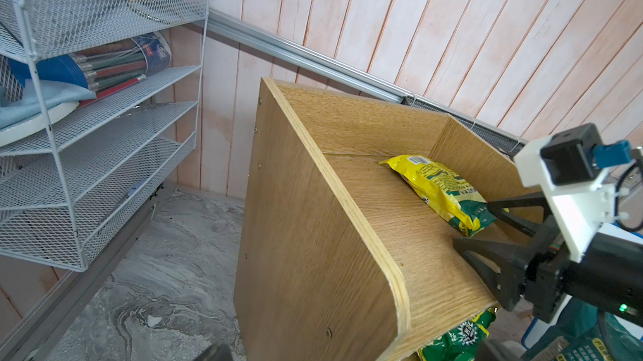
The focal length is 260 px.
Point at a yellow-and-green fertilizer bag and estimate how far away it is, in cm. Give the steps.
Position in the image: (439, 185)
Opposite edges: (402, 154), (486, 226)
Apparent size = √((486 - 402)² + (226 - 154)²) = 111 px
Actual size ≈ 12.9 cm
Depth = focal length · actual size / apparent size = 260 · 12.9 / 111 = 30.2 cm
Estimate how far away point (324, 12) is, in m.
0.48
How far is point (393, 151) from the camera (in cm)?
40.1
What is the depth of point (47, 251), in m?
0.33
